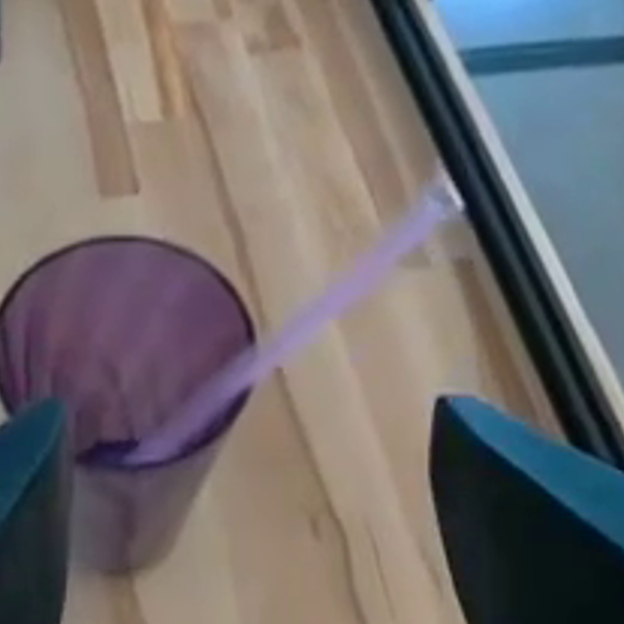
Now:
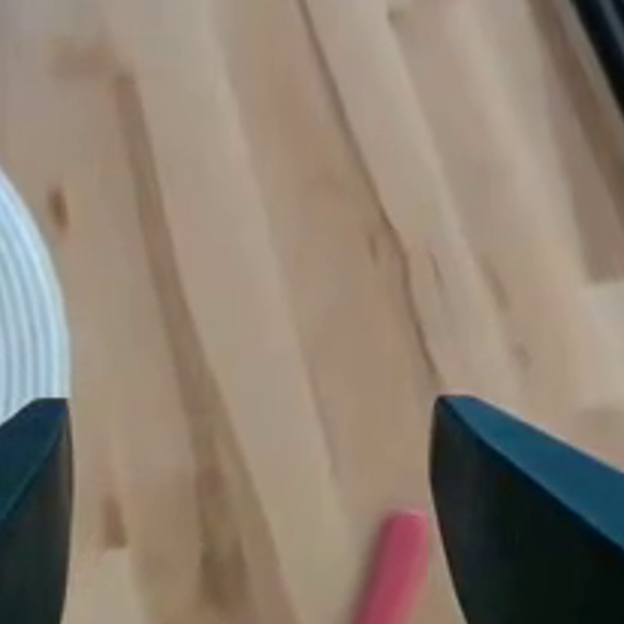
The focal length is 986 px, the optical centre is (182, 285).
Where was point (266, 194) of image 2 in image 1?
[214, 475]
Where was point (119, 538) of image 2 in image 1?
out of view
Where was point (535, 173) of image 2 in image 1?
hidden
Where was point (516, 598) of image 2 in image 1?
on the gripper
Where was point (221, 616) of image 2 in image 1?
out of view
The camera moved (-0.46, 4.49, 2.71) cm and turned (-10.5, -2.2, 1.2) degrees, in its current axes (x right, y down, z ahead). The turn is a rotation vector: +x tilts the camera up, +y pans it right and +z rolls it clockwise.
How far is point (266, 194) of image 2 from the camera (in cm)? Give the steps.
In image 1: (214, 475)
Lens distortion: small
Corrected for the turn = (214, 475) rotated by (10.5, 2.2, -1.2) degrees = (253, 291)
Shift in y = 291 − 194 = 97 px
Pixels from centre = 291 − 285 = 6 px
Depth = (focal length × move down − pixels from centre × move ahead) ÷ shift = (986 × 4.49 − 6 × 2.71) ÷ 97 = (4427.14 − 16.26) ÷ 97 = 4410.88 ÷ 97 = 45.5 cm
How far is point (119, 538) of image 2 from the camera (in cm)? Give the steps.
In image 1: out of view, so can't triangulate
Depth ≈ 39.4 cm
